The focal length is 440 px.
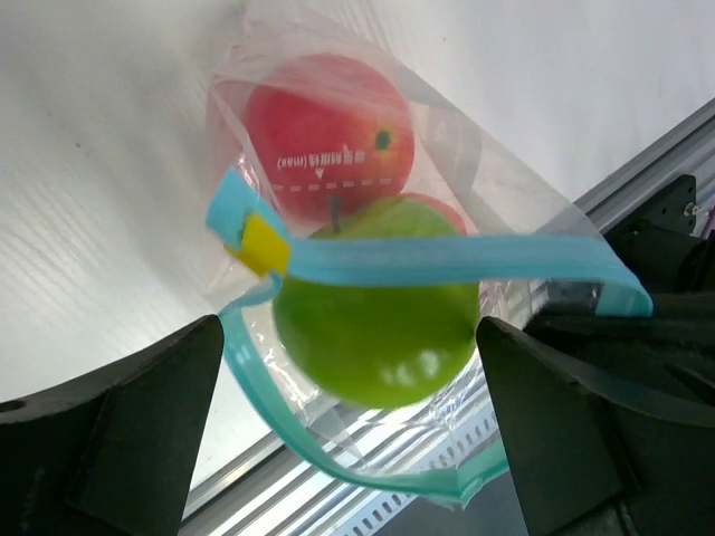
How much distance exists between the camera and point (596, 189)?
15.16 inches

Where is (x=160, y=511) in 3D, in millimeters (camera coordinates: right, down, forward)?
(-46, 55, 100)

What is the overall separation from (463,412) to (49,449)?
1.241ft

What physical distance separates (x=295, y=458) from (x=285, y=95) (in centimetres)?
26.1

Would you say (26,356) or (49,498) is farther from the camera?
(26,356)

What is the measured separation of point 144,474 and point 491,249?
93 millimetres

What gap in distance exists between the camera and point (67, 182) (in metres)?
0.209

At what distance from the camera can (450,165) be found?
30.2 cm

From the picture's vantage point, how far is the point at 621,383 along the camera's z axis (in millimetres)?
89

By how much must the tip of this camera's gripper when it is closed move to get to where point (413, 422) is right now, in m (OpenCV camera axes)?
(0.049, 0.111, 0.226)

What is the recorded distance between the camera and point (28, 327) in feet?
0.729

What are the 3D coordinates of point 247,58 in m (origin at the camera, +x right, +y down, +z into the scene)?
(-0.058, -0.111, 0.225)

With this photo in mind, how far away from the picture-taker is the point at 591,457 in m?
0.079

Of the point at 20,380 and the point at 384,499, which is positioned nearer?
the point at 20,380

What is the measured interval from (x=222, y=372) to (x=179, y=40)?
19.0cm

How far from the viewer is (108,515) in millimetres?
80

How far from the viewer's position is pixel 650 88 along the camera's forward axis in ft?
1.219

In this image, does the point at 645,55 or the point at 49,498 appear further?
the point at 645,55

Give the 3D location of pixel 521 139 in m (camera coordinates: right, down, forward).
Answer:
(0.122, -0.100, 0.325)

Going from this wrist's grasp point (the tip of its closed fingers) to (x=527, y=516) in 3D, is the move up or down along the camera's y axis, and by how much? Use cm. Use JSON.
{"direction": "down", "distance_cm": 4.2}

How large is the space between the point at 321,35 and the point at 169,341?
195 millimetres

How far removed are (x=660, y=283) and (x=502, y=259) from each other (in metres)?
0.352

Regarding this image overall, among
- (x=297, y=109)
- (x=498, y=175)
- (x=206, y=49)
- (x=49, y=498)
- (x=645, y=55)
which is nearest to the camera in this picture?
(x=49, y=498)

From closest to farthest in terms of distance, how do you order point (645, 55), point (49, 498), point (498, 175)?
1. point (49, 498)
2. point (498, 175)
3. point (645, 55)

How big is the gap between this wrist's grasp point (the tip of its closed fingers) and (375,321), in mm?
14

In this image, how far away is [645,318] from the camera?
112 millimetres

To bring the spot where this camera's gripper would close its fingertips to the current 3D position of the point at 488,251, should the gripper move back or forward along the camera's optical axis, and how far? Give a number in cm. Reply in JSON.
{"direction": "back", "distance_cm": 4.3}
